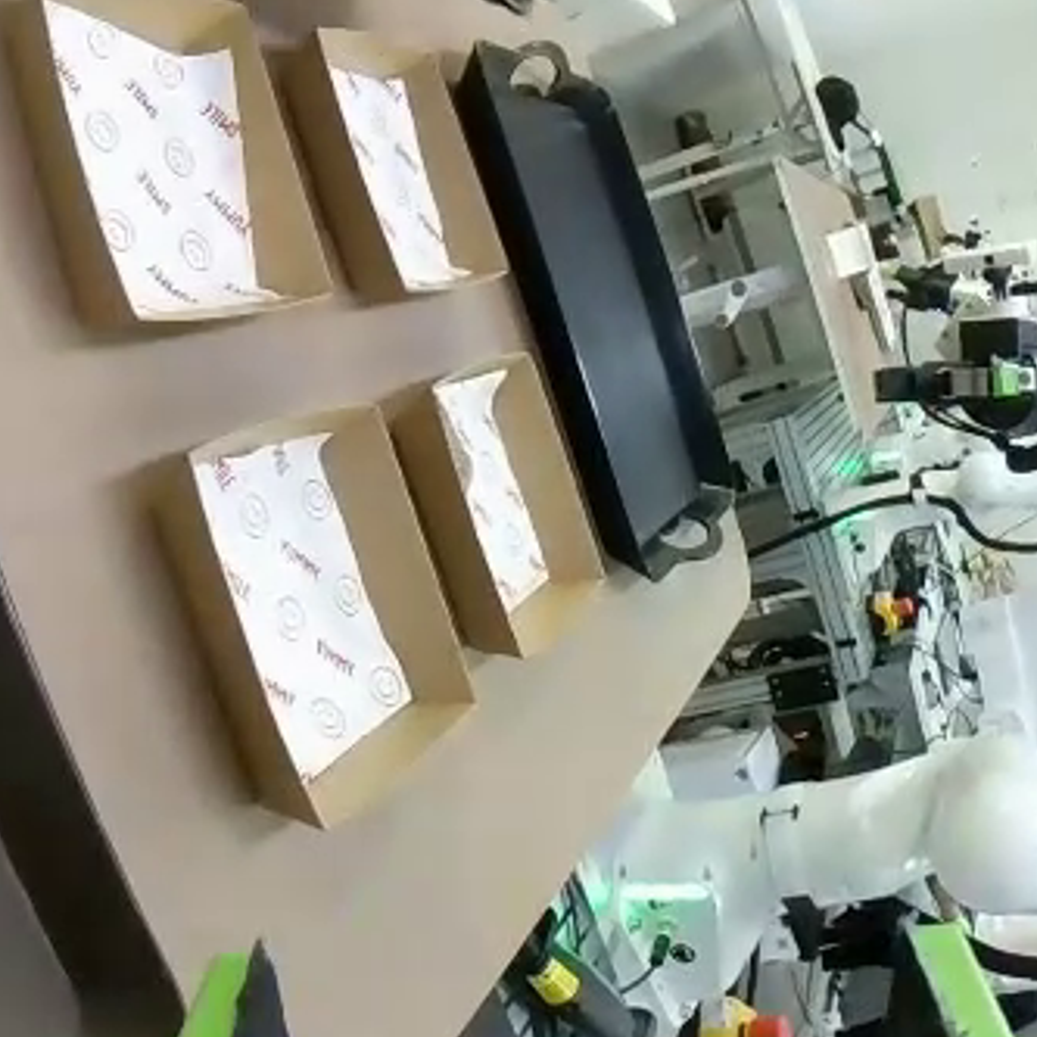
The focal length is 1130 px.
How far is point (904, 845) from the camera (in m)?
0.897
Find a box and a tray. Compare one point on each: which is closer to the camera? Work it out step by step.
Box: pixel (185, 20), depth ≈ 43.1 cm
Tray: pixel (543, 129), depth ≈ 82.3 cm
Depths: 43.1 < 82.3
Closer: box
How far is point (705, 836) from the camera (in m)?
0.976
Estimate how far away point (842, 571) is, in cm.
237.6
